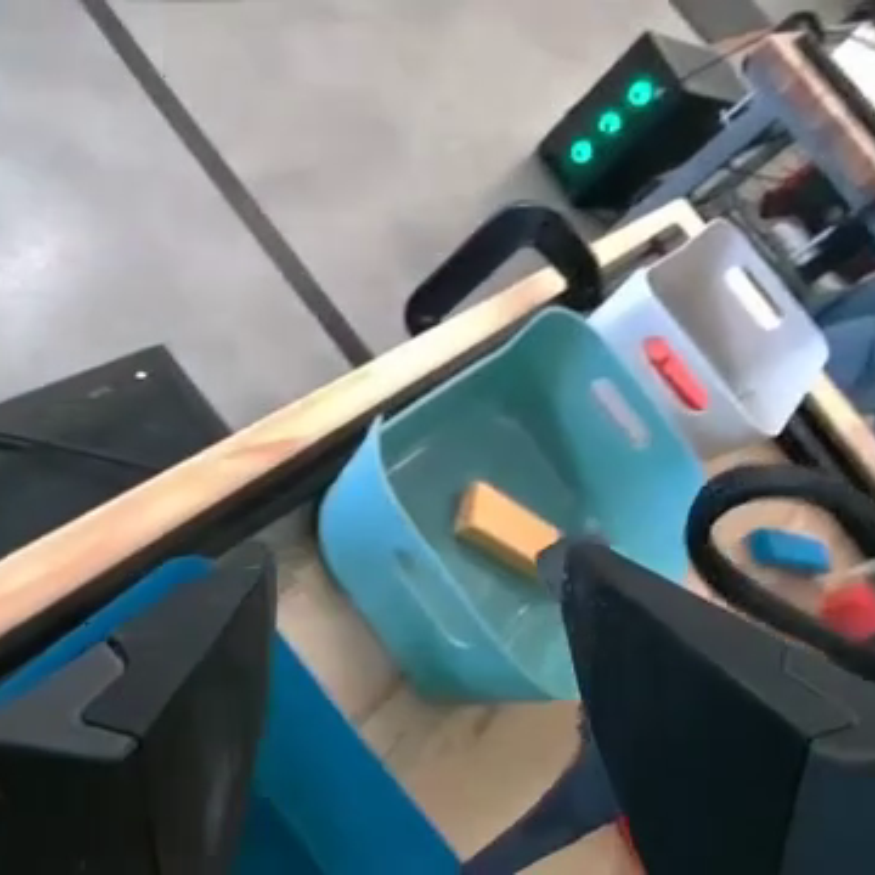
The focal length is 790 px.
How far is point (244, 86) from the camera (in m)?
1.887
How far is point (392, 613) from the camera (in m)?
0.341
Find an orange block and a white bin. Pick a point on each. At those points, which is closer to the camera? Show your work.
Orange block: at (504, 526), depth ≈ 41.9 cm
White bin: at (742, 329), depth ≈ 64.3 cm
Compare the depths: 41.9 < 64.3
Closer: orange block
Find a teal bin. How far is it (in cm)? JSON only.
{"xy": [458, 487], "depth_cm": 43.4}
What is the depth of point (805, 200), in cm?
272.3
